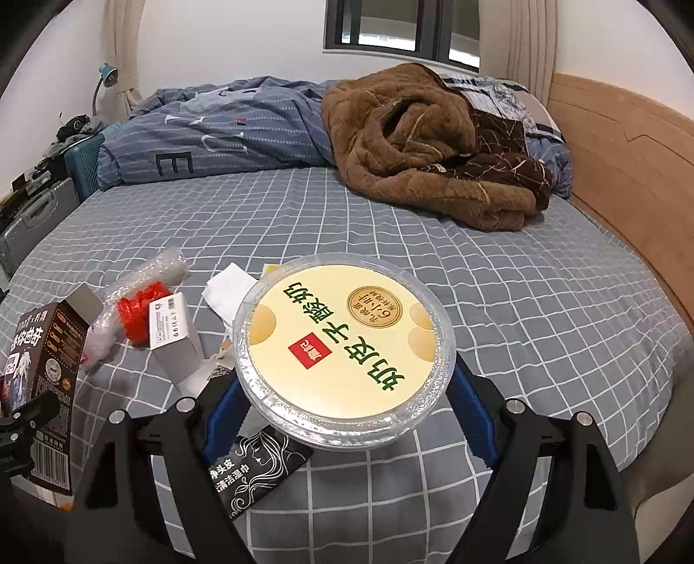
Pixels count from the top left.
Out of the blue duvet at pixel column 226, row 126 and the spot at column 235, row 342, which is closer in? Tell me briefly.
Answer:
That's the spot at column 235, row 342.
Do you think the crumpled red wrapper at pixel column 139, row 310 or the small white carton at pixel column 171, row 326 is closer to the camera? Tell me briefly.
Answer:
The small white carton sits closer.
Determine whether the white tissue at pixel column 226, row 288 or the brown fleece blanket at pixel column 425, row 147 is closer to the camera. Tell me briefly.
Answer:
That would be the white tissue.
